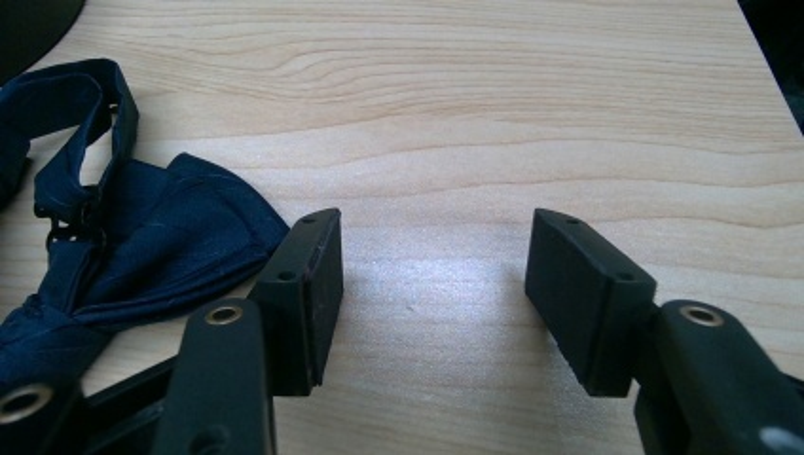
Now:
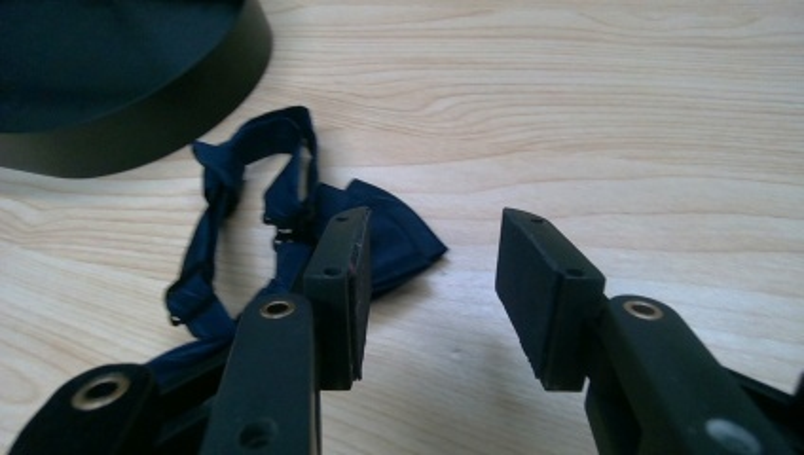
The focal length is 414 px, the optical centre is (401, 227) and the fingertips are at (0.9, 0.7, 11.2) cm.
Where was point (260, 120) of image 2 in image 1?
[42, 76]
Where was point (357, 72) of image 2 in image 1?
[199, 24]
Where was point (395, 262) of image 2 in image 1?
[226, 258]
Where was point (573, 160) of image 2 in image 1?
[452, 124]
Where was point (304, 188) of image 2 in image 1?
[103, 168]
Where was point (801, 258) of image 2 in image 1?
[682, 223]
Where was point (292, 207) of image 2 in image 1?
[73, 193]
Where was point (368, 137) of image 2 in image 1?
[208, 102]
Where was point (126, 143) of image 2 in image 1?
out of view
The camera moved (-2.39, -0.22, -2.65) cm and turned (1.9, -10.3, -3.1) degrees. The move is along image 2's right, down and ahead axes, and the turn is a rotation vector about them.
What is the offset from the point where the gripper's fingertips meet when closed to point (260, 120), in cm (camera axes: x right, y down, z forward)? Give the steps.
In image 1: (42, 76)
Lens distortion: small
Corrected for the turn = (42, 76) rotated by (-1.9, 10.3, 3.1) degrees = (166, 94)
Shift in x = 166 − 260 = -94 px
Pixels from centre = 166 − 401 = -235 px
Depth = (focal length × move right − pixels from centre × move ahead) / shift = (414 × (-2.39) − (-235) × (-2.65)) / (-94) = (-989.46 − 622.75) / (-94) = -1612.21 / (-94) = 17.2 cm
Right of the camera = (x − centre x) × depth / focal length = (260 − 401) × 17.2 / 414 = -5.9 cm
Down from the camera = (y − centre y) × depth / focal length = (120 − 227) × 17.2 / 414 = -4.4 cm
Offset = (right, down, depth) − fingertips = (-5.9, -4.4, 17.2) − (0.9, 0.7, 11.2) = (-6.8, -5.1, 6.0) cm
Between the fingers? no
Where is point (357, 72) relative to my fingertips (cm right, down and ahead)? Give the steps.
In image 1: (199, 24)
Lens distortion: small
Corrected for the turn = (199, 24) rotated by (-1.9, 10.3, 3.1) degrees = (297, 45)
Shift in x = 297 − 357 = -60 px
Pixels from centre = 297 − 401 = -104 px
Depth = (focal length × move right − pixels from centre × move ahead) / shift = (414 × (-2.39) − (-104) × (-2.65)) / (-60) = (-989.46 − 275.6) / (-60) = -1265.06 / (-60) = 21.1 cm
Right of the camera = (x − centre x) × depth / focal length = (357 − 401) × 21.1 / 414 = -2.2 cm
Down from the camera = (y − centre y) × depth / focal length = (72 − 227) × 21.1 / 414 = -7.9 cm
Offset = (right, down, depth) − fingertips = (-2.2, -7.9, 21.1) − (0.9, 0.7, 11.2) = (-3.1, -8.6, 9.9) cm
Between the fingers? no
